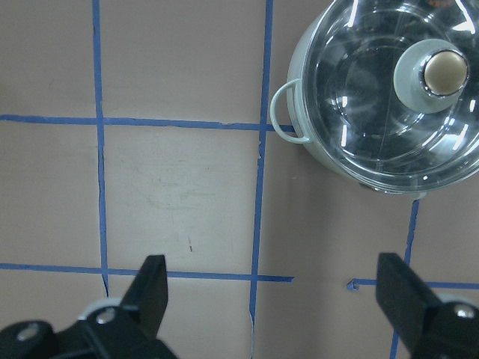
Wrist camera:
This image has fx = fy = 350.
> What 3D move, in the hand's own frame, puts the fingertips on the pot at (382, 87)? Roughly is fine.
0.16 meters to the right, 0.09 meters up and 0.33 meters forward
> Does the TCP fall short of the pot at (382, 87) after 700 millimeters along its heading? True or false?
false
